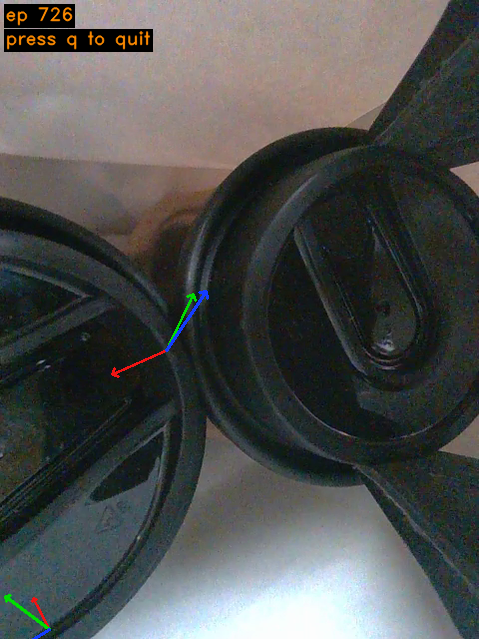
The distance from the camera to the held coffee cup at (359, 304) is 8.3 centimeters.
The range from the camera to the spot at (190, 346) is 8.6 centimeters.
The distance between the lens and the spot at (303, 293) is 7.9 centimeters.
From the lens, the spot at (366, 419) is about 8.1 centimeters away.
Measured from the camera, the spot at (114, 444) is 7.9 centimeters away.
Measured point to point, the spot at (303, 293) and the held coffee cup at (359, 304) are 1.3 centimeters apart.
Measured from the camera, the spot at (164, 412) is 8.4 centimeters away.
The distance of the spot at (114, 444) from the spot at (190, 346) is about 2.5 centimeters.
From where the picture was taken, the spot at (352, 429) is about 8.0 centimeters away.
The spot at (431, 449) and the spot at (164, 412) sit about 5.4 centimeters from each other.
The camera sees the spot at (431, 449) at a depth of 7.4 centimeters.
